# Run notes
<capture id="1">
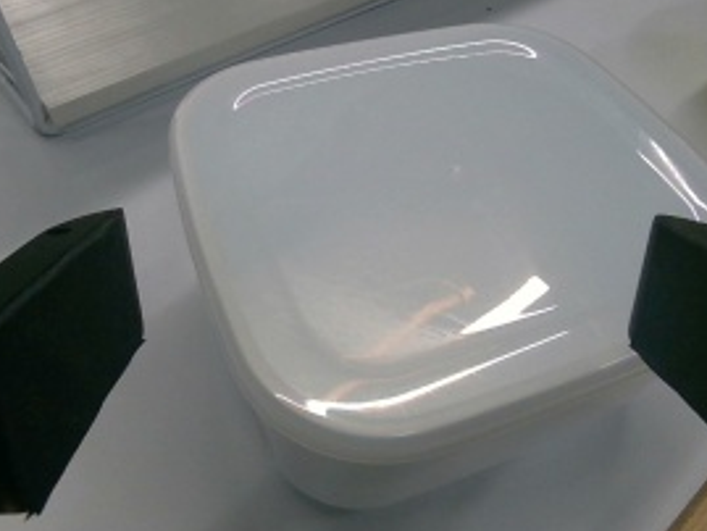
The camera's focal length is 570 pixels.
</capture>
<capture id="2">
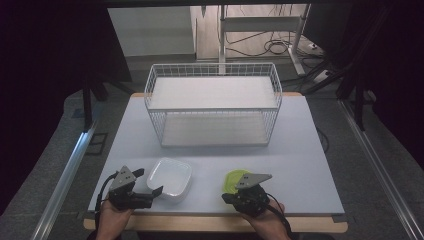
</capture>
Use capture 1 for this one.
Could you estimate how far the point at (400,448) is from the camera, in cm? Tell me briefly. Roughly 10.0 cm.
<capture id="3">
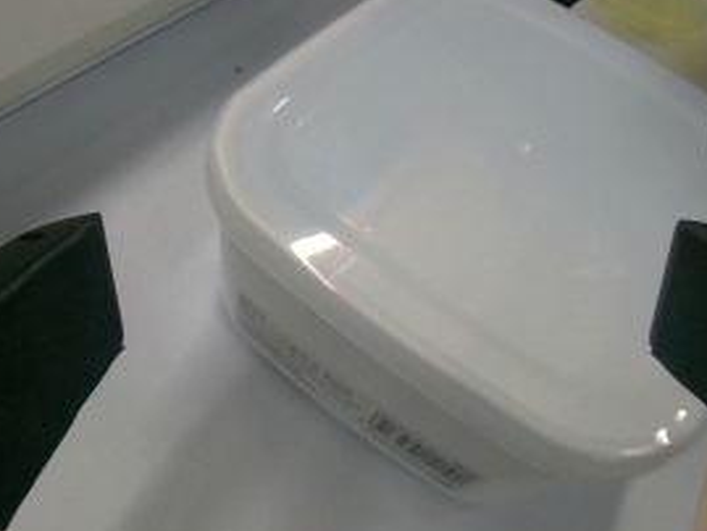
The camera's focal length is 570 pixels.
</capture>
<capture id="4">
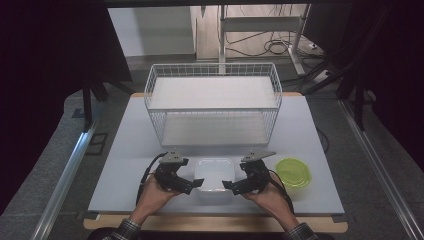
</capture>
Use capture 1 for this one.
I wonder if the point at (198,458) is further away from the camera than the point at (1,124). no
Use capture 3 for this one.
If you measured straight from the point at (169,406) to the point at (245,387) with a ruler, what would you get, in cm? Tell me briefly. Roughly 2.0 cm in a straight line.
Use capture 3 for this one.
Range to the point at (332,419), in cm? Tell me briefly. 15.5 cm from the camera.
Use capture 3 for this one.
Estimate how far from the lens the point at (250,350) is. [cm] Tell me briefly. It's roughly 16.1 cm from the lens.
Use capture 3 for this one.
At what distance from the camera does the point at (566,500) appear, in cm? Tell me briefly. Depth: 15.8 cm.
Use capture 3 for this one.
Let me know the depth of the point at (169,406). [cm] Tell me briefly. Roughly 14.8 cm.
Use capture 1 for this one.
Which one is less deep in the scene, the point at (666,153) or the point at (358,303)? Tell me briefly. It's the point at (358,303).
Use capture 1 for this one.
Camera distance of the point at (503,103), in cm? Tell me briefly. 15.4 cm from the camera.
